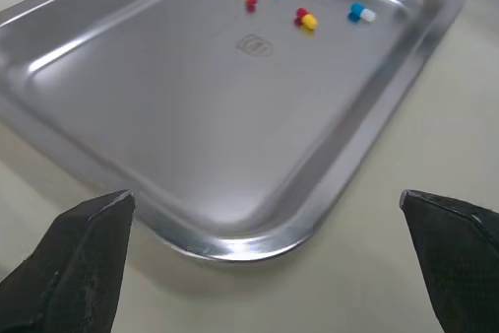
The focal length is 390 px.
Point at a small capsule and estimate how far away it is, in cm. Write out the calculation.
Location: (357, 10)
Opposite edges: (352, 6), (373, 19)
Apparent size = √((373 - 352)² + (19 - 6)²) = 25 px
True size ≈ 1.9 cm
Distance = focal length · true size / apparent size = 390 · 1.9 / 25 = 29.6 cm
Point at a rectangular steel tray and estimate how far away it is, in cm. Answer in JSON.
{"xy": [108, 94], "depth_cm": 22.0}
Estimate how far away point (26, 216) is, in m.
0.169
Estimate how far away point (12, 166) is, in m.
0.184
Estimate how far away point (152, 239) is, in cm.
16.7
